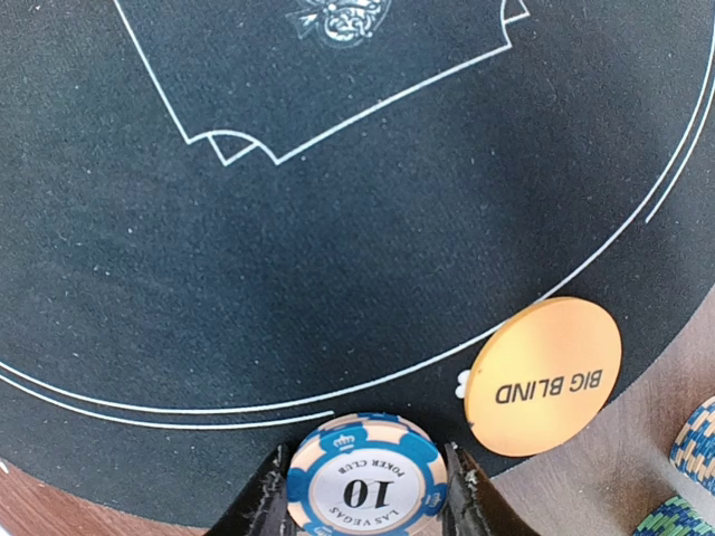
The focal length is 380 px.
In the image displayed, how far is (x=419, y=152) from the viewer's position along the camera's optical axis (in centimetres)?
7.6

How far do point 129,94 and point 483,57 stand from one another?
0.257 ft

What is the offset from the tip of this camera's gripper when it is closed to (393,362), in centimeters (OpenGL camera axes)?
(0.6, 3.2, 0.5)

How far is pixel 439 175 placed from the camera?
0.077m

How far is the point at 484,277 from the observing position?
84 millimetres

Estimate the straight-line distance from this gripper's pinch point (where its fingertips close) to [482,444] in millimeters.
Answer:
32

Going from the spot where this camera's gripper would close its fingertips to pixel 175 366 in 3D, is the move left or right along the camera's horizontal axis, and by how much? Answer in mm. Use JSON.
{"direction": "left", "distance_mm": 47}

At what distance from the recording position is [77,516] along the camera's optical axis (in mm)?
97

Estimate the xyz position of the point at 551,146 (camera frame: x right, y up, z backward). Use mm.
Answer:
(44, 27, -78)

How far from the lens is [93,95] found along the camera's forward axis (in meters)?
0.065

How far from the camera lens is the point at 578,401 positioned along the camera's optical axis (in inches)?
3.60

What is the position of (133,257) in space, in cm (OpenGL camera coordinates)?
(-5.2, 0.2, -7.5)

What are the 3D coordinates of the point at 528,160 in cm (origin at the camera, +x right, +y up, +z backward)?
(3.8, 2.4, -7.8)

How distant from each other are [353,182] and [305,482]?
6.8 cm

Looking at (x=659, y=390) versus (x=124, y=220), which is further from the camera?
(x=659, y=390)

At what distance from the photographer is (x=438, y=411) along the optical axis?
0.092 metres

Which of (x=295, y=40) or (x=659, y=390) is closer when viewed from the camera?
(x=295, y=40)

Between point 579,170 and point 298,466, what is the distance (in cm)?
9.6

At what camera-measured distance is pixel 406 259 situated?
81 mm

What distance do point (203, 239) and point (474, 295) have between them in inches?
2.42

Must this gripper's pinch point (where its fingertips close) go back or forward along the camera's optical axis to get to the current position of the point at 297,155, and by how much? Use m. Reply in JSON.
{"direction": "back", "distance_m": 0.018}

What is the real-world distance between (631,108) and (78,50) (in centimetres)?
13.9

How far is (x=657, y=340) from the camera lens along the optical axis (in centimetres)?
9.5

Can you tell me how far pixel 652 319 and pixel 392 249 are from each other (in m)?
0.087
